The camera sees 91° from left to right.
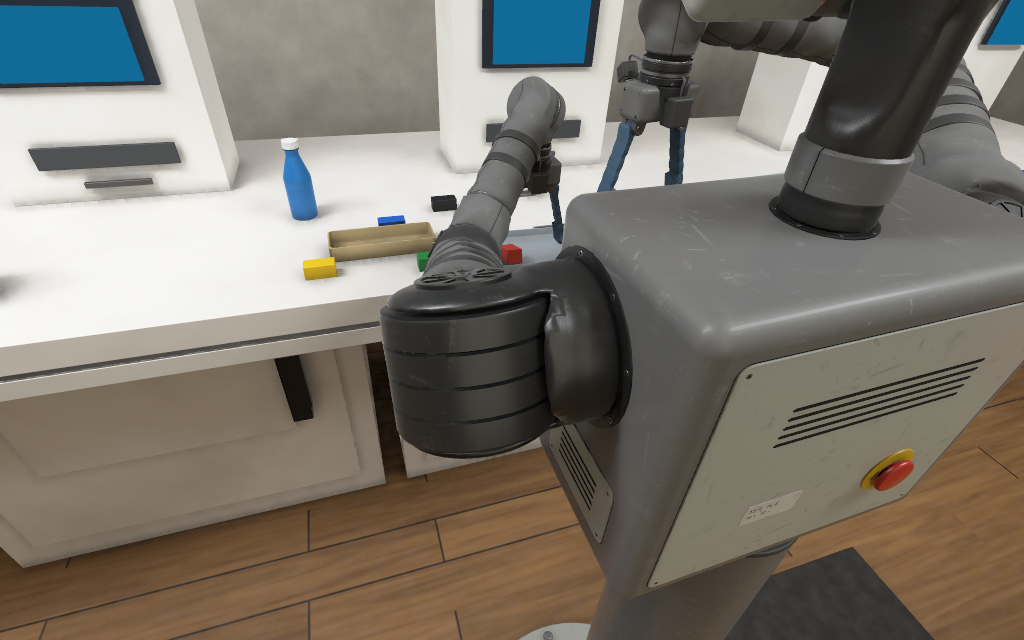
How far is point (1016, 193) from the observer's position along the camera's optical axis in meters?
0.468

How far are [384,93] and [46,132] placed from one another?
132.8cm

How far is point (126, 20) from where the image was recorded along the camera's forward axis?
1.040m

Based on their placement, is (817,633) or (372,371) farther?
(372,371)

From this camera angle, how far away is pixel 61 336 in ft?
2.714

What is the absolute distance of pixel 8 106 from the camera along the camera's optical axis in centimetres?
107.0

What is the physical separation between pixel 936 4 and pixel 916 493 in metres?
2.022

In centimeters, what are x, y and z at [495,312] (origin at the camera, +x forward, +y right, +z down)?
(28.5, -0.9, -0.4)

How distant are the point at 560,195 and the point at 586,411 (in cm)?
112.8

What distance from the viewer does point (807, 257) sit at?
0.971ft

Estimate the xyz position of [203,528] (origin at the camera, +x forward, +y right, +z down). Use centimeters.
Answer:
(150.5, -91.9, 62.1)

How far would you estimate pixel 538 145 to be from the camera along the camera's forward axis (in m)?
0.802

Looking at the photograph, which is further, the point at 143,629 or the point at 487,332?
the point at 143,629

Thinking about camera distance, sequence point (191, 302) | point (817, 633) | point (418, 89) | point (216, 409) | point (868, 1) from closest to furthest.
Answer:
1. point (868, 1)
2. point (191, 302)
3. point (216, 409)
4. point (817, 633)
5. point (418, 89)

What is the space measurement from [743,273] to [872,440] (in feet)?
0.615

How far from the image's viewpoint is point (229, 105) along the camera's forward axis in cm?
206.4

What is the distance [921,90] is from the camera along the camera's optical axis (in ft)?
0.879

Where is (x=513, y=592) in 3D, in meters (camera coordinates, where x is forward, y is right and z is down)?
(1.399, 0.004, 0.754)

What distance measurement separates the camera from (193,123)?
119.1 cm

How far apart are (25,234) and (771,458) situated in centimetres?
145.1

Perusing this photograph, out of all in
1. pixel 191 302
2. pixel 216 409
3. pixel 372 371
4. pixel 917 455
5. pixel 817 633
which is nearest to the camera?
pixel 917 455

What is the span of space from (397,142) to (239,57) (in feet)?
2.894
